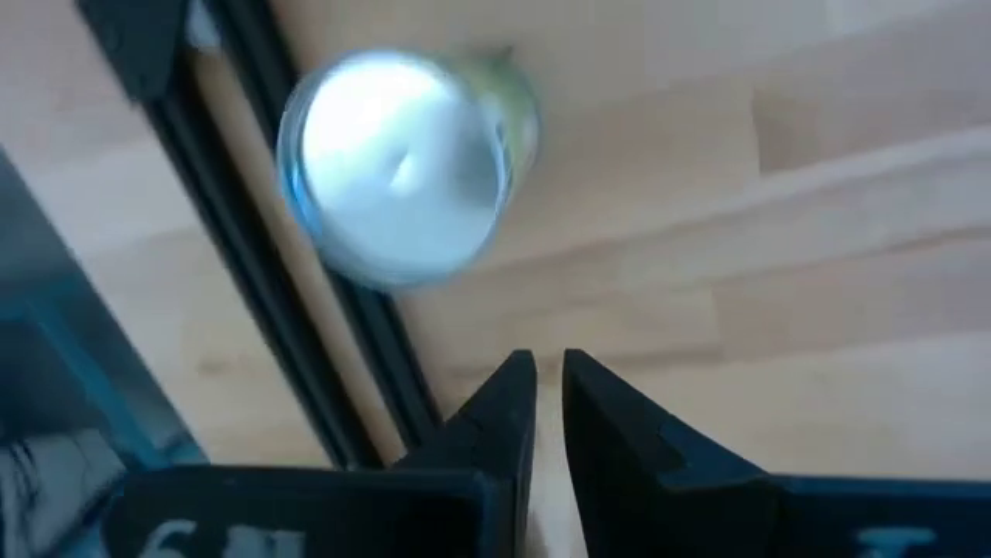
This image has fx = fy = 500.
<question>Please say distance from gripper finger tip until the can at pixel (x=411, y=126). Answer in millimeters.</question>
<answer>74 mm</answer>
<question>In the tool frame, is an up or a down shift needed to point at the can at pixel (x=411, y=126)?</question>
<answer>up</answer>
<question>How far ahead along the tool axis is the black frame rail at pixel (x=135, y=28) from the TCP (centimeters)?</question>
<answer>14.0 cm</answer>
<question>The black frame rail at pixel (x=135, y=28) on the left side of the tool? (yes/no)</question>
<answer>yes</answer>
